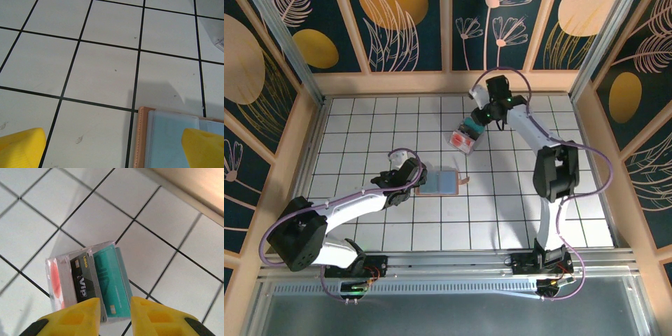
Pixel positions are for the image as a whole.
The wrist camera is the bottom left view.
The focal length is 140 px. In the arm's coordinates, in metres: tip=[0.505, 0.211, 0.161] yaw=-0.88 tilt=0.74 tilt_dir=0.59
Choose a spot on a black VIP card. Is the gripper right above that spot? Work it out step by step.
Black VIP card: at (81, 277)
Spot straight below the gripper: (108, 298)
Gap right in the picture ≈ -0.037 m
Gap up in the picture ≈ 0.028 m
Picture right, in the arm's axes = (cos(yaw), sin(yaw)) = (cos(-0.88), sin(-0.88)) = (0.637, -0.771)
Picture up, in the arm's axes = (-sin(yaw), cos(yaw)) = (0.771, 0.637)
Move = gap right × picture right + gap up × picture up = -0.037 × (0.637, -0.771) + 0.028 × (0.771, 0.637) = (-0.002, 0.046) m
Goal = tip + move = (0.505, 0.211) + (-0.002, 0.046) = (0.503, 0.257) m
Distance to move = √((-0.002)² + 0.046²) = 0.046 m
Lined up (within 0.02 m)? 0.046 ≥ 0.02, so no
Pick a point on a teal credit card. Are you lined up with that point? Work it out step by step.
Teal credit card: at (109, 280)
Spot straight below the gripper: (108, 298)
Gap right in the picture ≈ 0.001 m
Gap up in the picture ≈ 0.023 m
Picture right, in the arm's axes = (cos(yaw), sin(yaw)) = (cos(-0.88), sin(-0.88)) = (0.637, -0.771)
Picture up, in the arm's axes = (-sin(yaw), cos(yaw)) = (0.771, 0.637)
Move = gap right × picture right + gap up × picture up = 0.001 × (0.637, -0.771) + 0.023 × (0.771, 0.637) = (0.018, 0.014) m
Goal = tip + move = (0.505, 0.211) + (0.018, 0.014) = (0.523, 0.225) m
Distance to move = √(0.018² + 0.014²) = 0.023 m
Lined up (within 0.02 m)? 0.023 ≥ 0.02, so no
